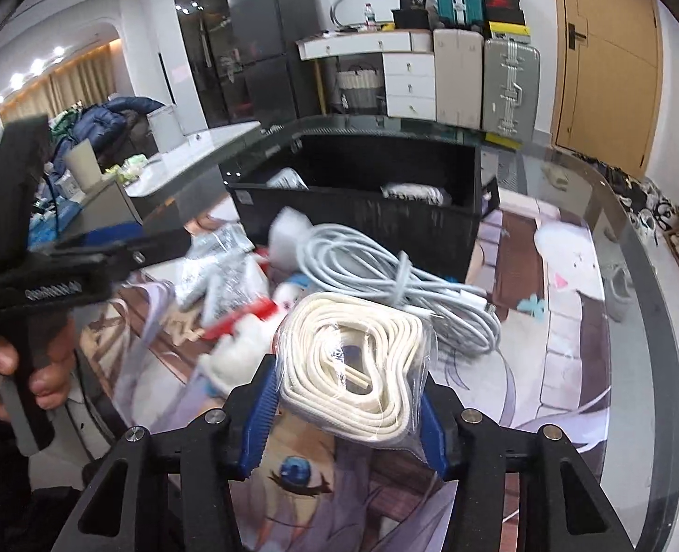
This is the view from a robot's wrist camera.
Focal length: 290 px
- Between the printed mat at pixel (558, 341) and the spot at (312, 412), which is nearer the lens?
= spot at (312, 412)
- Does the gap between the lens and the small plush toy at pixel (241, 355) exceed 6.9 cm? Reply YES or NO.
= YES
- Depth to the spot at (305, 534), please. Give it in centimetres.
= 9.7
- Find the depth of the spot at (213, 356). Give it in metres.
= 0.146
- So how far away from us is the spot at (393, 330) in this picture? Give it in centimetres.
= 11.6
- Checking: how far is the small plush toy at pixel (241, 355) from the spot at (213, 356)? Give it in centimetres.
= 1.9
